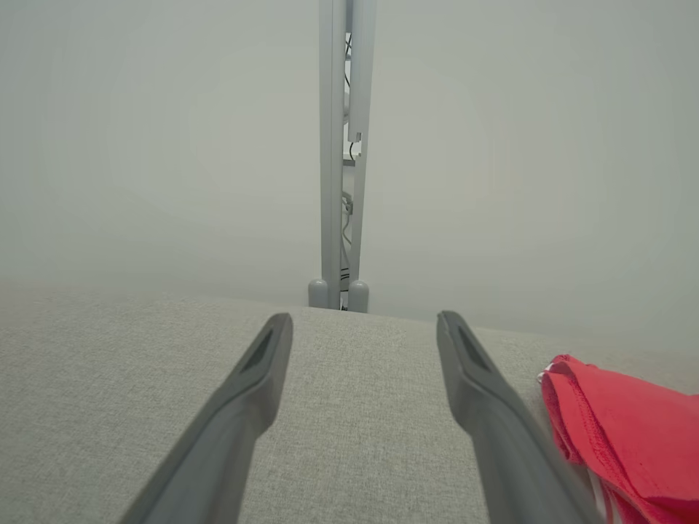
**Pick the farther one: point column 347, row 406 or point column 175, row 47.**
Point column 175, row 47.

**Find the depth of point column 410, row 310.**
Around 69.4 centimetres.

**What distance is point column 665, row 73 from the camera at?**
Around 46.7 centimetres.

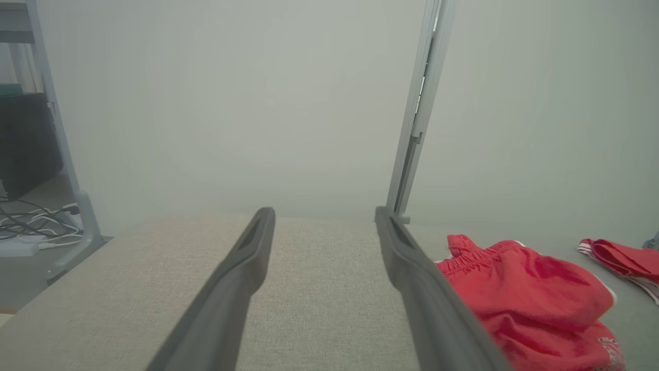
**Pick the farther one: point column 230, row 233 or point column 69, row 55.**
Point column 69, row 55.

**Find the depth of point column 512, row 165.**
Around 75.8 centimetres.

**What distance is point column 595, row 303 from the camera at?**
Around 19.8 centimetres.

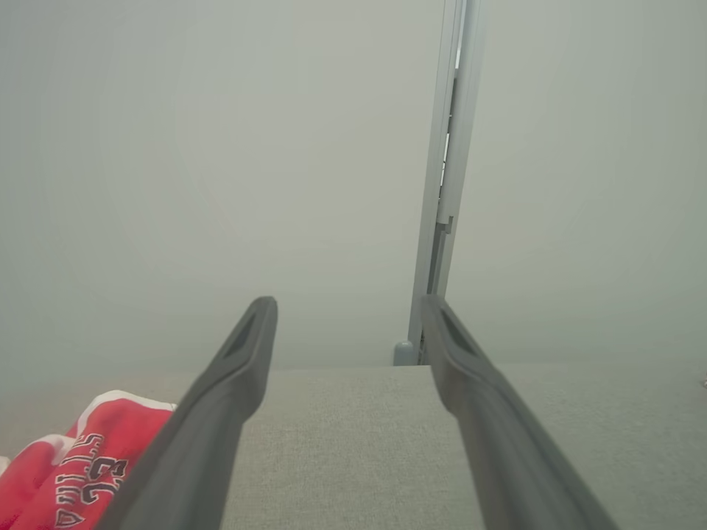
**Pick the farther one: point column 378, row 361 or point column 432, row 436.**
Point column 378, row 361.

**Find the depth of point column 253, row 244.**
Around 65.9 centimetres.

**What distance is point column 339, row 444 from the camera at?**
Around 29.6 centimetres.

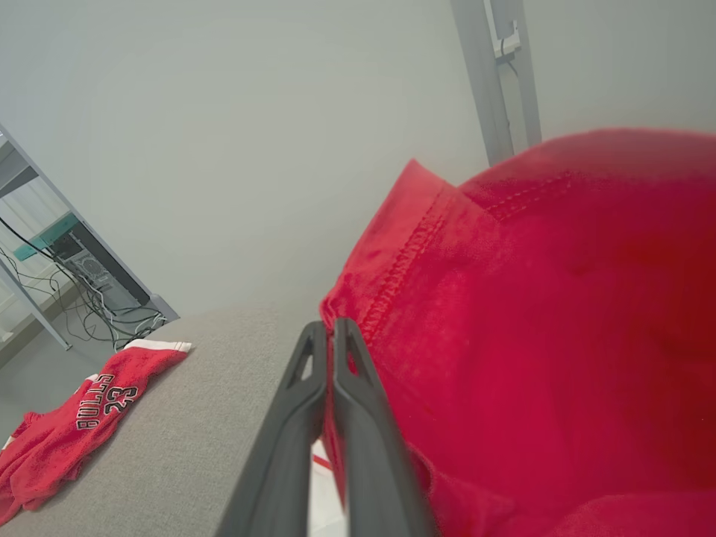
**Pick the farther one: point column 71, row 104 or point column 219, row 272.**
Point column 219, row 272.

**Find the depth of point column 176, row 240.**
Around 87.8 centimetres.

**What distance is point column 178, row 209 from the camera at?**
Around 80.7 centimetres.

